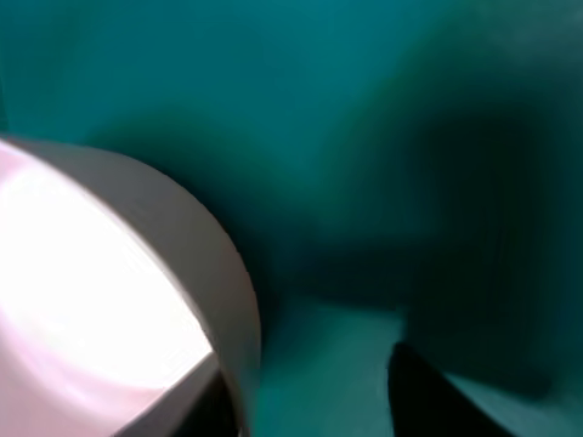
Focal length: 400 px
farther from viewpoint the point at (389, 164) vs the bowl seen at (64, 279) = bowl seen at (64, 279)
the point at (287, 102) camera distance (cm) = 10.3
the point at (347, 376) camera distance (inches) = 4.4
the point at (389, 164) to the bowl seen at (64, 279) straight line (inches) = 4.1
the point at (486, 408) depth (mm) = 96
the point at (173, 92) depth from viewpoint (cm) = 11.9
